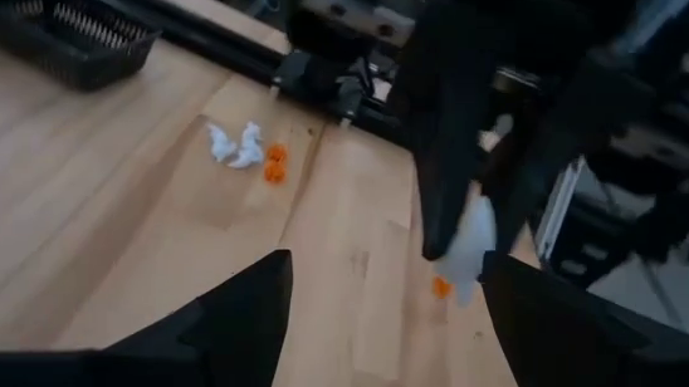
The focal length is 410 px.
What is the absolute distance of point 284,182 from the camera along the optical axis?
0.46m

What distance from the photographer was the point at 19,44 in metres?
0.41

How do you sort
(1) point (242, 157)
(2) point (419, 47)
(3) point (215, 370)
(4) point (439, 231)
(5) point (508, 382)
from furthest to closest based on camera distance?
1. (1) point (242, 157)
2. (5) point (508, 382)
3. (2) point (419, 47)
4. (4) point (439, 231)
5. (3) point (215, 370)

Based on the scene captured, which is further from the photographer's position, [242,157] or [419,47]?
[242,157]

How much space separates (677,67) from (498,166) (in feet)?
0.24

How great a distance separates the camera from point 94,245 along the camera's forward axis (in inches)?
12.59

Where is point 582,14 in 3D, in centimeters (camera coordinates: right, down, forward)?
(8.5, -6.4, 14.3)

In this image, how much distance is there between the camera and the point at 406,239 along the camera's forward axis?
0.47 metres

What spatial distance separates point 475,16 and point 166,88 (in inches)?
17.33

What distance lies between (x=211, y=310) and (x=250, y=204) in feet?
1.15

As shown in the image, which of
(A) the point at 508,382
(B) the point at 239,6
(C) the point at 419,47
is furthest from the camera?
(B) the point at 239,6

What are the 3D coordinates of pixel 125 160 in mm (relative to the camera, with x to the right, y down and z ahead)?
(-207, -31, 390)

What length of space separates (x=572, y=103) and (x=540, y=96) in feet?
0.06

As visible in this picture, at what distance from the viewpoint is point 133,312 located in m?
0.30

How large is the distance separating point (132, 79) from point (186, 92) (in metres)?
0.06

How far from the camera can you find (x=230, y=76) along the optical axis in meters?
0.56

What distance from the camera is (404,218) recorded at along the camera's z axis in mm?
495

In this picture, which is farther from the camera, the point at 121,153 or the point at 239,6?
the point at 239,6

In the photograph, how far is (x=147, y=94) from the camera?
1.532 feet

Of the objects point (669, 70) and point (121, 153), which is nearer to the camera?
point (669, 70)

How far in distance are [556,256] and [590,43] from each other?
59.0 centimetres

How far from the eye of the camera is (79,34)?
1.622 ft

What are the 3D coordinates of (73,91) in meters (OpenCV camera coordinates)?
(-0.279, -0.105, 0.426)
